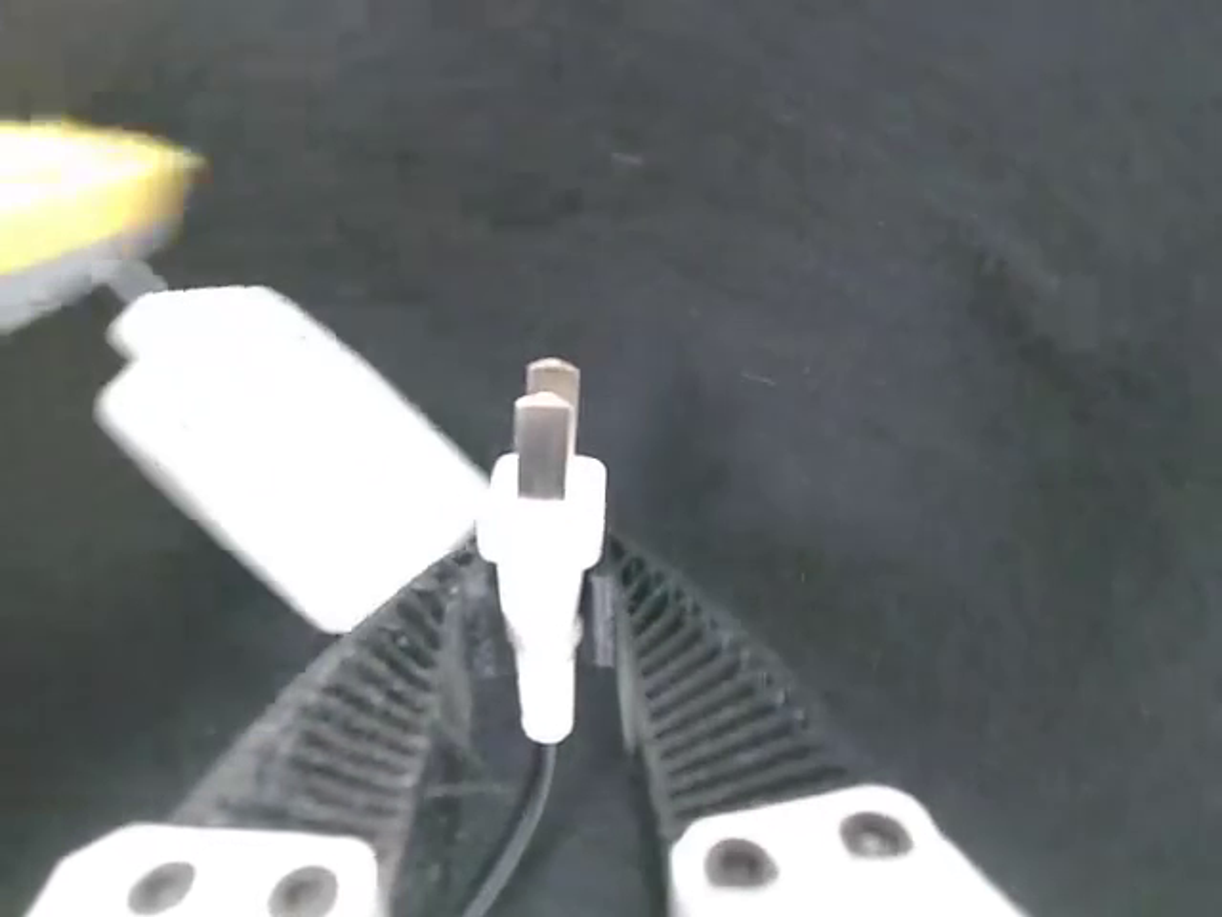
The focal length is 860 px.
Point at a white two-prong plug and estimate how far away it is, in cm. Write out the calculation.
Location: (545, 514)
Opposite edges: (477, 539), (596, 559)
Size in pixels = √((596 - 477)² + (559 - 539)²) = 121 px
True size ≈ 1.6 cm
Distance = focal length · true size / size in pixels = 860 · 1.6 / 121 = 11.4 cm
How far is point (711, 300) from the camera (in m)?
0.149
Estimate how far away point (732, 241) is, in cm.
14.8
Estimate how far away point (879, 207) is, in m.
0.151
